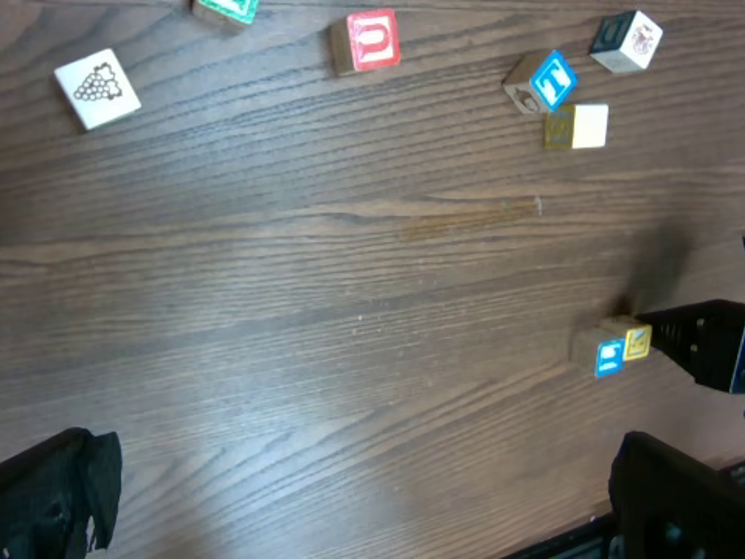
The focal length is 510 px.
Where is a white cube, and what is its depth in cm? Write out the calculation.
Pixel: (627, 39)
Edges: (601, 29), (652, 55)
Apparent size = sqrt((652 - 601)**2 + (55 - 29)**2) = 57 px
Physical size ~ 4.1 cm
Distance = focal length * physical size / apparent size = 510 * 4.1 / 57 = 36.7 cm
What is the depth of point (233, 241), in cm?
32.3
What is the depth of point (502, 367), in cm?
43.5
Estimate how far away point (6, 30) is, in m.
0.253
